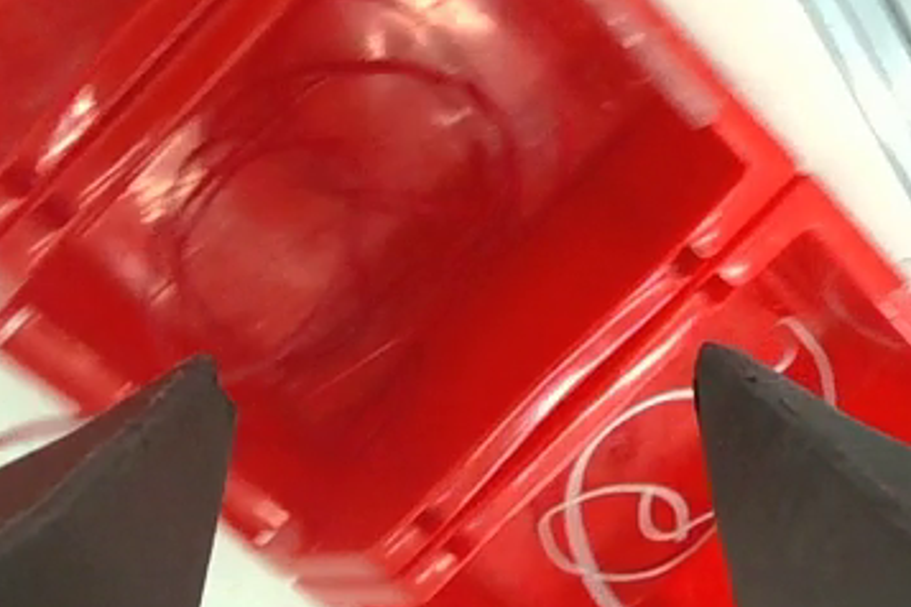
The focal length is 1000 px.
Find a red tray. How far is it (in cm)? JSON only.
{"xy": [391, 192], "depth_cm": 29.5}
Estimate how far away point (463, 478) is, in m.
0.24
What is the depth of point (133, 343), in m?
0.27
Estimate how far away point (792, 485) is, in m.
0.11
